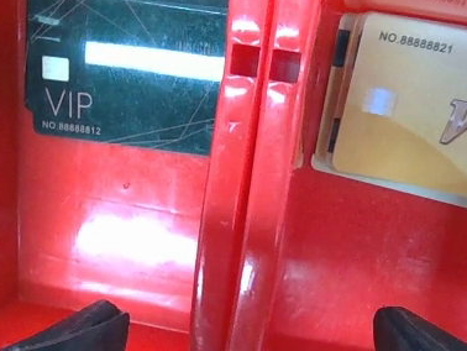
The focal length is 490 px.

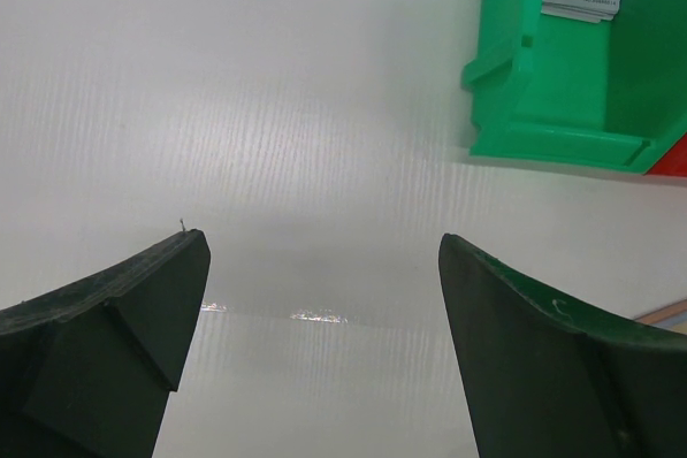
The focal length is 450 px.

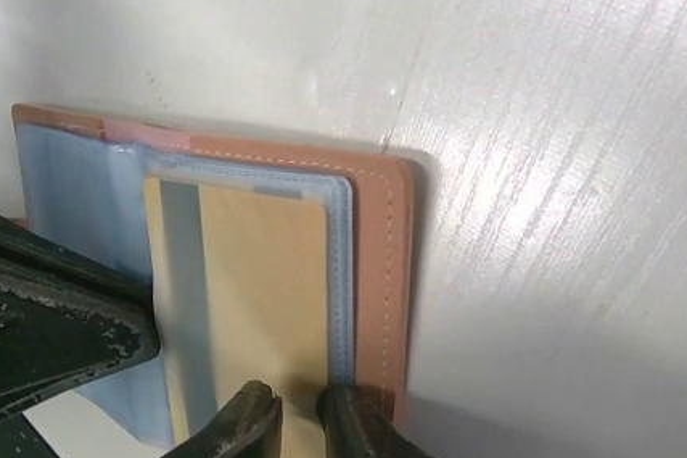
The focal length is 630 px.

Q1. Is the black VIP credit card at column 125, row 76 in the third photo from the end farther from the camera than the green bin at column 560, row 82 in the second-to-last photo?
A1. no

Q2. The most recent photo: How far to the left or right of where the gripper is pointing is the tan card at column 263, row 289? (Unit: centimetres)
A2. 1.0cm left

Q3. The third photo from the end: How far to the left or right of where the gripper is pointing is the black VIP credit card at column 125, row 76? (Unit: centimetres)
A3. 4.8cm left

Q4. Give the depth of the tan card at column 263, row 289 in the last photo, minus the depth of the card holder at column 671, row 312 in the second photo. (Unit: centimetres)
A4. -17.2cm

